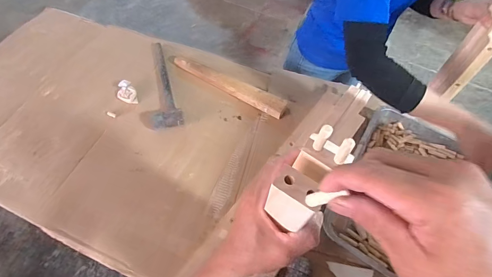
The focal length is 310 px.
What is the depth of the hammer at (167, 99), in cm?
88.6
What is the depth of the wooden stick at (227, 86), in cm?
88.8
